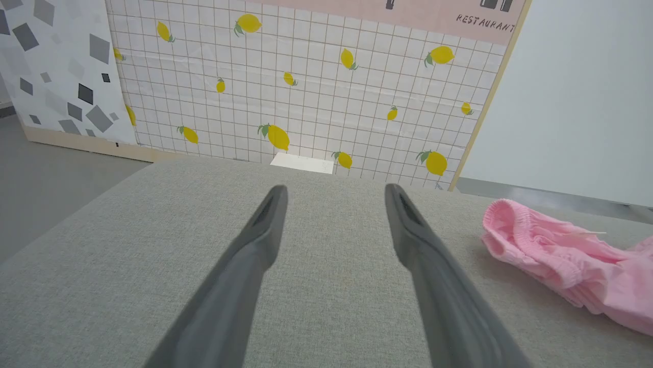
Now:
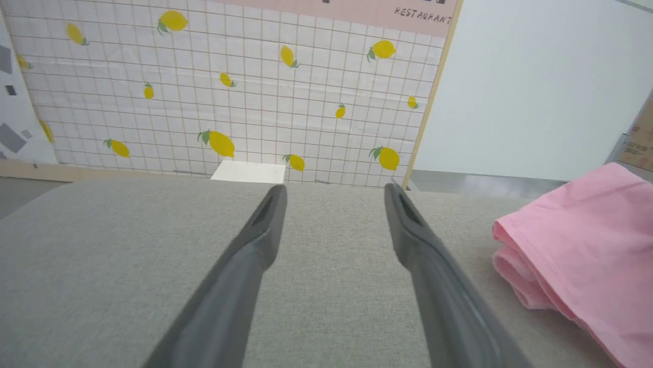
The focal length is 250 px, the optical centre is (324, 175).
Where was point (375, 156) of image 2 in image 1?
[422, 160]
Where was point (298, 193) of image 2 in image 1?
[360, 184]
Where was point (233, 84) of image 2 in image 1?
[295, 83]
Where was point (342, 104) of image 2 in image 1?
[394, 106]
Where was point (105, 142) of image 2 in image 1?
[178, 128]
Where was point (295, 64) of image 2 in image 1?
[353, 67]
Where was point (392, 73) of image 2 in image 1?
[448, 79]
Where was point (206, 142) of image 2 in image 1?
[265, 135]
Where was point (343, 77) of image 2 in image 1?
[398, 81]
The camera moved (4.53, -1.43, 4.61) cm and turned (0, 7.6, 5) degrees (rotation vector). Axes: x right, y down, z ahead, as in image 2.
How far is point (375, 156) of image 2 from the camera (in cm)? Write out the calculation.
In image 1: (422, 160)
Lens distortion: small
Without the rotation = (422, 160) rotated by (0, -7.6, -5) degrees = (384, 154)
Shift in x = 384 - 375 = 9 px, too small to triangulate
Depth ≈ 91.0 cm
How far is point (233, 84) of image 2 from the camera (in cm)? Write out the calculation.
In image 1: (295, 83)
Lens distortion: small
Without the rotation = (295, 83) rotated by (0, -7.6, -5) degrees = (252, 85)
Shift in x = 252 - 233 = 19 px
Pixels from centre = 252 - 324 = -72 px
Depth = (focal length * move right - pixels from centre * move ahead) / shift = (250 * 4.53 - (-72) * 4.61) / 19 = (1132.5 - (-331.92)) / 19 = 1464.42 / 19 = 77.1 cm
